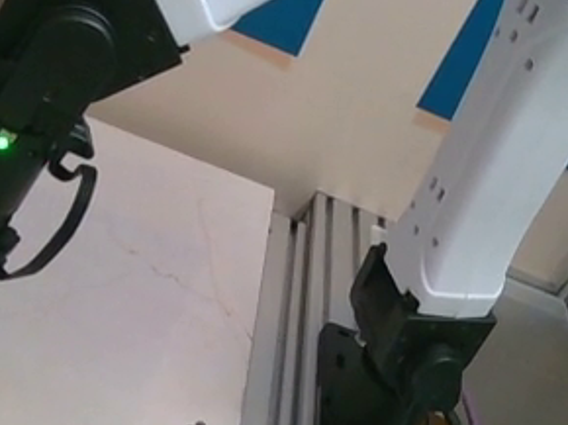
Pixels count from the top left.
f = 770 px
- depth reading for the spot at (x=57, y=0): 0.284 m
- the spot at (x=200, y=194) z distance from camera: 0.730 m
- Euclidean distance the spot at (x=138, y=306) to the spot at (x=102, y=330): 0.043 m
